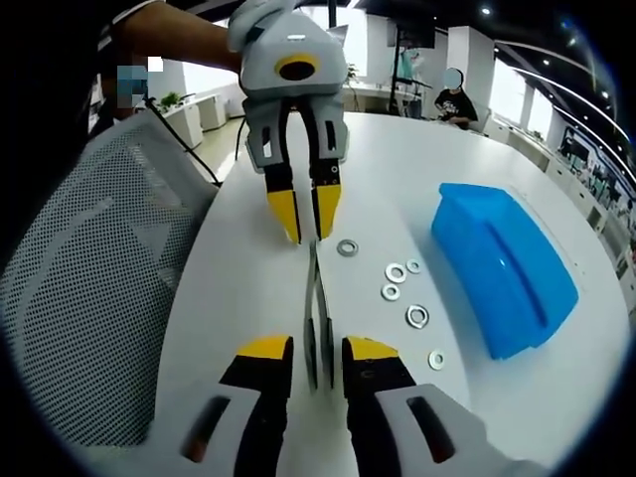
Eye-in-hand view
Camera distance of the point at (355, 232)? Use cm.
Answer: approx. 20.2 cm
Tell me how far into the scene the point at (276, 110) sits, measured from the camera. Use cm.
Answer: approx. 14.2 cm
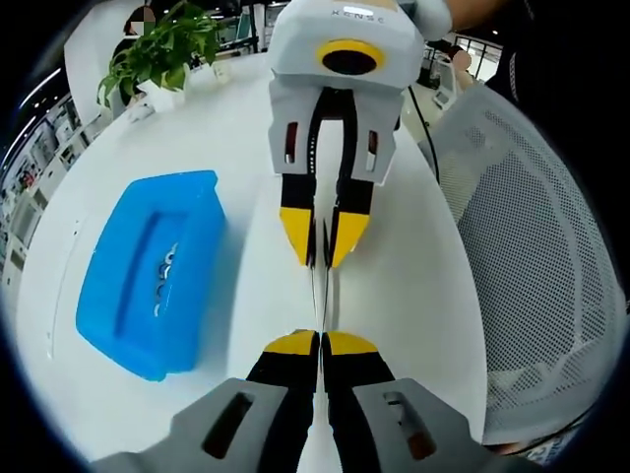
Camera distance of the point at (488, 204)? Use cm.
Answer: approx. 19.4 cm
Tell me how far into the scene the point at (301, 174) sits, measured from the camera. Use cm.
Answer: approx. 12.6 cm
